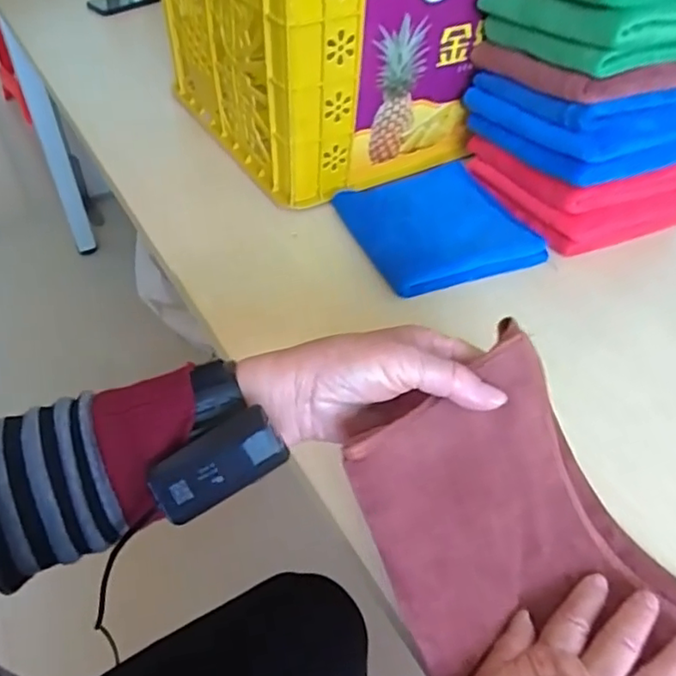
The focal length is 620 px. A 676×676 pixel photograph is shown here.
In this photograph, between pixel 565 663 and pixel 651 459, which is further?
pixel 651 459

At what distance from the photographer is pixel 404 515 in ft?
1.042

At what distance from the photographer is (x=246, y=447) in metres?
0.289

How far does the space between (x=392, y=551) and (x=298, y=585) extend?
1.041ft

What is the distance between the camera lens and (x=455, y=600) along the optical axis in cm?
34.0

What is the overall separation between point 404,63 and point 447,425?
0.476 m

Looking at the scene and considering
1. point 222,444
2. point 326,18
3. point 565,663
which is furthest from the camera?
point 326,18

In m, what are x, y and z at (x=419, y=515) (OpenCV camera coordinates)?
(0.041, 0.092, 0.322)

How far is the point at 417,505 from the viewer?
0.320 m

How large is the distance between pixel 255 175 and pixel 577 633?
608 millimetres

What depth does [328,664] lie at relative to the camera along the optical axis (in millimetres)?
593

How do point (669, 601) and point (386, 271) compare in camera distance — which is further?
point (386, 271)

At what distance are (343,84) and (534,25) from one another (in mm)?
188

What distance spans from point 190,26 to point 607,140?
0.537m

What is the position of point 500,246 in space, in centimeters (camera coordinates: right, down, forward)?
(16.1, -9.2, 62.9)

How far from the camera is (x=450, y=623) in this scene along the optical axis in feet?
1.112

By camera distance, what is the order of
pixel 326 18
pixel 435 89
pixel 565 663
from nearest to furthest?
pixel 565 663
pixel 326 18
pixel 435 89

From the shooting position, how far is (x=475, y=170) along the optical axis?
2.443ft

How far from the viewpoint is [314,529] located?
0.695 metres

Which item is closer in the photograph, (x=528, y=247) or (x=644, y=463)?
(x=644, y=463)

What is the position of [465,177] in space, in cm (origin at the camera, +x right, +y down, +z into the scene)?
(14.8, -18.8, 73.4)

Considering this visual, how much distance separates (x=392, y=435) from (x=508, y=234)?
399 millimetres

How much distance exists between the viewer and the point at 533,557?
0.380 metres
